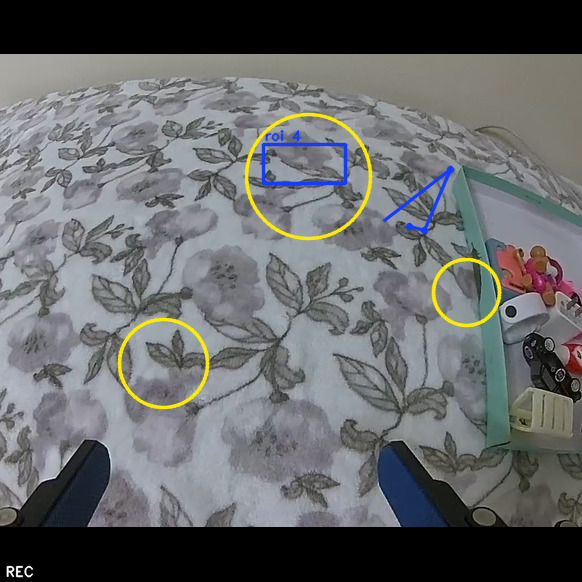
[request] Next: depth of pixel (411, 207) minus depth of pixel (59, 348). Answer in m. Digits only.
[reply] 0.108
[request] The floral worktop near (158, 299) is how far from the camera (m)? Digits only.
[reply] 0.263
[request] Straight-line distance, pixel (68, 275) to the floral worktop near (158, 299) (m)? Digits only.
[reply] 0.099
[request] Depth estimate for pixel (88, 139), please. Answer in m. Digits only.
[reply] 0.397
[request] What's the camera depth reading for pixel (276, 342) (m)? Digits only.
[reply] 0.250
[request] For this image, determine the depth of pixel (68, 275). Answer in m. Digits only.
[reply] 0.271
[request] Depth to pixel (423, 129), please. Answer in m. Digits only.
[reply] 0.436
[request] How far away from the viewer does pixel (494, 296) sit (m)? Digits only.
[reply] 0.251
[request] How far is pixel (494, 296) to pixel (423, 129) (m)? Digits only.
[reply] 0.298
